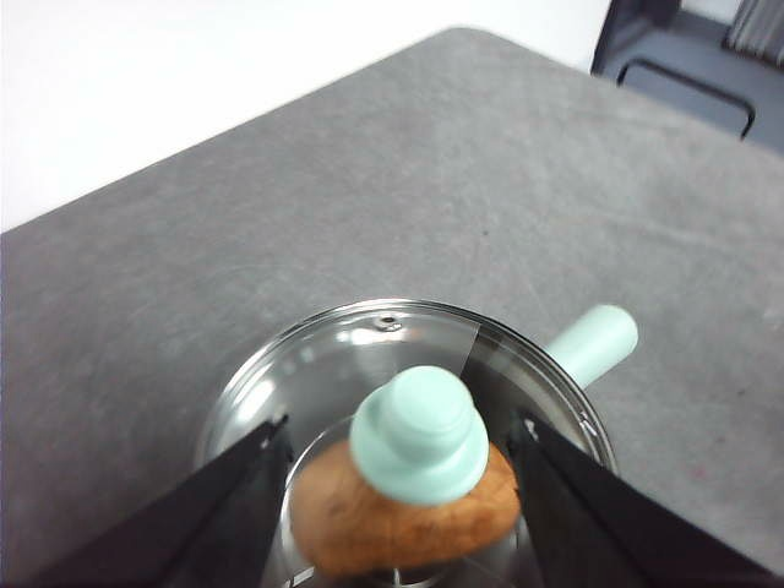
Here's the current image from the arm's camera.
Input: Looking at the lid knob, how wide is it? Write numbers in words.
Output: four centimetres
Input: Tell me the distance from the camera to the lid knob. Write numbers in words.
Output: eighteen centimetres
